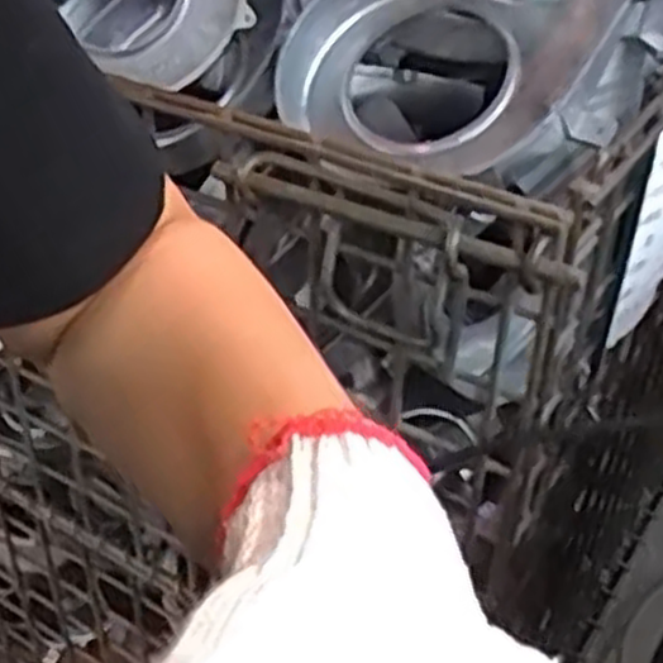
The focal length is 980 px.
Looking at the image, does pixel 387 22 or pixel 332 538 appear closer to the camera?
pixel 332 538

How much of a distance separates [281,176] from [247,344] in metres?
0.20

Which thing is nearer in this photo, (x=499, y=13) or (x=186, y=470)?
(x=186, y=470)

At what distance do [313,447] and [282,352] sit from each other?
0.227ft

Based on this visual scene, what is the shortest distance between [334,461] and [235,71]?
40.2 cm

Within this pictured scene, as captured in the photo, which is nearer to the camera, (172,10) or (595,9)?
(595,9)

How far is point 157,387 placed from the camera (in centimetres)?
27.6

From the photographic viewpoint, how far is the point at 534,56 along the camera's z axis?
48.5cm

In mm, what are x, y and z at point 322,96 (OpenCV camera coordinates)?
(-5, -123, 508)

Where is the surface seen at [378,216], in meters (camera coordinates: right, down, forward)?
(0.022, -0.052, 0.441)

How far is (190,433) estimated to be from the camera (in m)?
0.26

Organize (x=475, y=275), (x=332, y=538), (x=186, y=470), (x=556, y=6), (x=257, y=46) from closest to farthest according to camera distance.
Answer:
(x=332, y=538)
(x=186, y=470)
(x=475, y=275)
(x=556, y=6)
(x=257, y=46)

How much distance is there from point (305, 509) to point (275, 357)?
8.3 centimetres

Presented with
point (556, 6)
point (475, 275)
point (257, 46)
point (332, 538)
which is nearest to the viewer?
point (332, 538)

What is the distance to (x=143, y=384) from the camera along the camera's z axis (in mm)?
283

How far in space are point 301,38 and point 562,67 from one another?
0.466ft

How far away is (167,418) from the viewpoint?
269 mm

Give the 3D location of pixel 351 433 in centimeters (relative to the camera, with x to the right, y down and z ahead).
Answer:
(0.4, 2.2, 21.2)

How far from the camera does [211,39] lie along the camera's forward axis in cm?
56.0

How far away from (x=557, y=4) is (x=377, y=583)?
14.79 inches

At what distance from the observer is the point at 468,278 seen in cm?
44.3

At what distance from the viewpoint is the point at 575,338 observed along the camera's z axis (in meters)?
0.53

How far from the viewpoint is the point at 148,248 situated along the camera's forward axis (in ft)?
1.02
